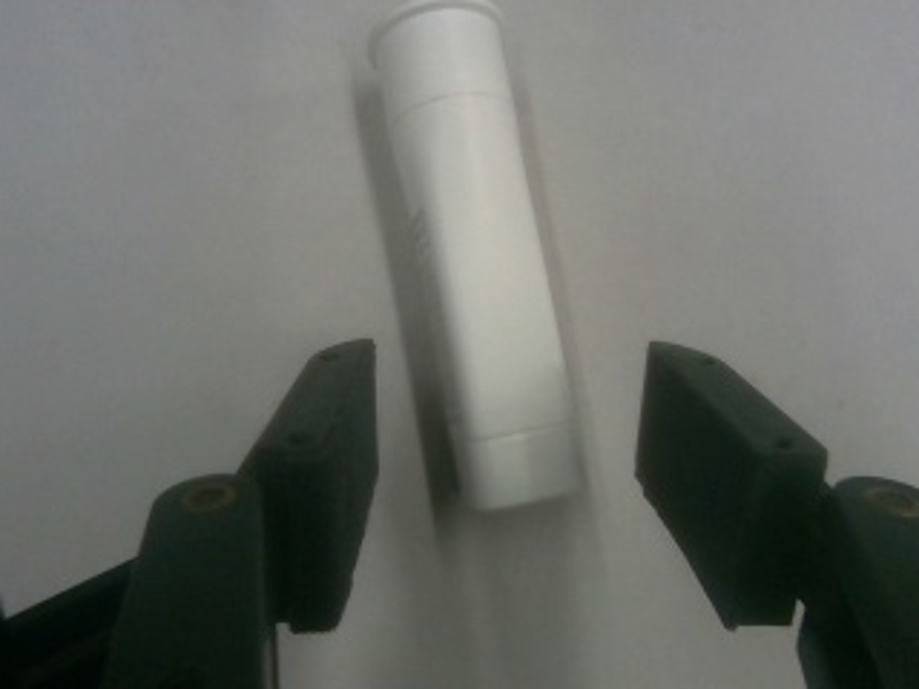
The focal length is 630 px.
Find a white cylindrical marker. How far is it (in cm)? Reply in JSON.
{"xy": [435, 44], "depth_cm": 10.9}
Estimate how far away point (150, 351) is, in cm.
11.9
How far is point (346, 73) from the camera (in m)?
0.132
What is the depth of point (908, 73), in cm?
15.4
